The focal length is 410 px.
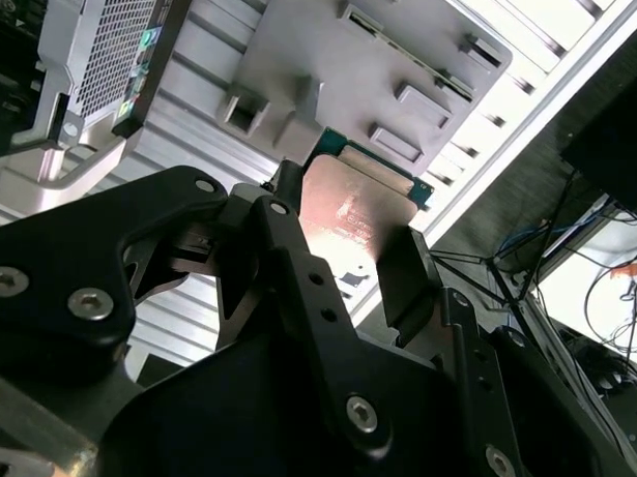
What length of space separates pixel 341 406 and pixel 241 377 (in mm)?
17

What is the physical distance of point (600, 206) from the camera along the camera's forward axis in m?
1.124

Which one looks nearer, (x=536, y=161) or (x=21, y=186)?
(x=21, y=186)

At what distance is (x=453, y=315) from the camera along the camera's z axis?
0.106 m

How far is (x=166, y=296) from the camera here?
561 millimetres

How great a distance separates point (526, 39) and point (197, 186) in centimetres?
39.1

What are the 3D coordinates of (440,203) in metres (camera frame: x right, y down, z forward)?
(0.141, -0.040, 0.473)

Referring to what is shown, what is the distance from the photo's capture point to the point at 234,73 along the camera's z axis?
1.299ft

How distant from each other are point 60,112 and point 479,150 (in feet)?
1.248

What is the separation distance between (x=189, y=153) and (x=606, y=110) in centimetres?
127.3

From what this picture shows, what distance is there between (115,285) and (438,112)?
38.7 cm

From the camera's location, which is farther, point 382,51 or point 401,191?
point 382,51

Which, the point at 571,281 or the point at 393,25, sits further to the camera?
the point at 571,281

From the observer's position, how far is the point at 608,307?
4.811 ft

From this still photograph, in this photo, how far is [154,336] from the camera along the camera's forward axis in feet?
1.984

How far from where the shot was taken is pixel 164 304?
0.569m

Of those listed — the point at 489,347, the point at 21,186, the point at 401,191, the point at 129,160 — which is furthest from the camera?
the point at 129,160

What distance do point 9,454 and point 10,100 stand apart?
41.1 cm

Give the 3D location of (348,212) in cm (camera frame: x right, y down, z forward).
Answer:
(1.1, -0.9, 14.5)

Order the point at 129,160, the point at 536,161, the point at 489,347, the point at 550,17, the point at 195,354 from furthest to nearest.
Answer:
the point at 536,161 → the point at 195,354 → the point at 129,160 → the point at 550,17 → the point at 489,347

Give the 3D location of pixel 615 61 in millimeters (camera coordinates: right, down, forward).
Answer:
(829, -494, 1134)

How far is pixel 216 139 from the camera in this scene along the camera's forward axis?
437mm

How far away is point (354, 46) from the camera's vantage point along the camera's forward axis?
0.378 m
